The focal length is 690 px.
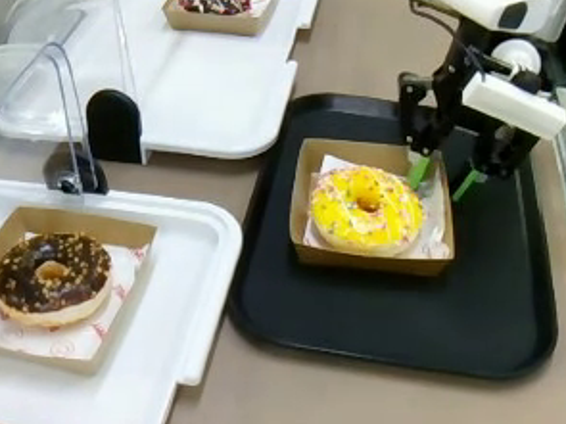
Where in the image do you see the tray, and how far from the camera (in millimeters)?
(396,342), 513 millimeters

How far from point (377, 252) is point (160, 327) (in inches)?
7.18

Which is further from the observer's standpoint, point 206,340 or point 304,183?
point 304,183

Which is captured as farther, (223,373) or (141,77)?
(141,77)

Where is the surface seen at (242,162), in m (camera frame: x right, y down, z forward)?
(-0.039, -0.049, 0.676)

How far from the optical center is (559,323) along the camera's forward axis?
1.747 feet

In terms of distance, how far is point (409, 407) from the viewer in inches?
18.51

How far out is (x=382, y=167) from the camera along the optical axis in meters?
0.66

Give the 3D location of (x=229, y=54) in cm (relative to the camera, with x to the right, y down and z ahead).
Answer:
(-6.2, -19.2, 82.4)

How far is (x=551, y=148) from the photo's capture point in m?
0.71

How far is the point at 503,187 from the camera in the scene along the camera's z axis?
661mm

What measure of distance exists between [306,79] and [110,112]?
0.851ft

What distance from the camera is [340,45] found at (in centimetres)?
86.8

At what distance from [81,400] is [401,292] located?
264 mm

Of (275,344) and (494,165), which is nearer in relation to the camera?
(275,344)

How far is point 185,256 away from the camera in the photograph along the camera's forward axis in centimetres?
56.8

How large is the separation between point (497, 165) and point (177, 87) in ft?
1.23

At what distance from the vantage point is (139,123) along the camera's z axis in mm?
640
